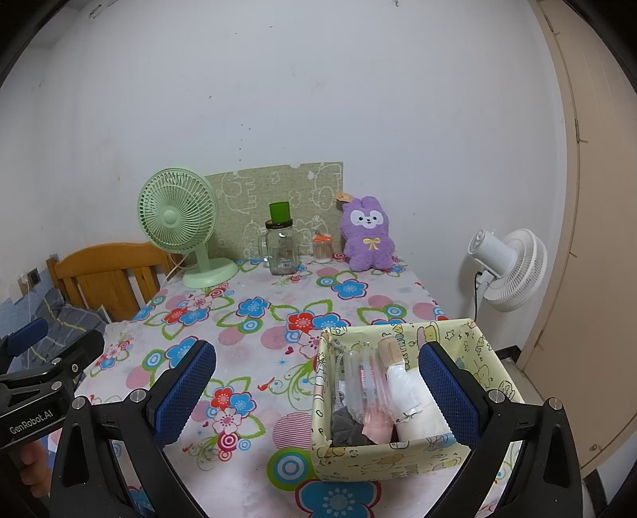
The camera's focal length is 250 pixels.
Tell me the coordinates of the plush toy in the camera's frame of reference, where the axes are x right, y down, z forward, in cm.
12.6, -13.7, 63.9
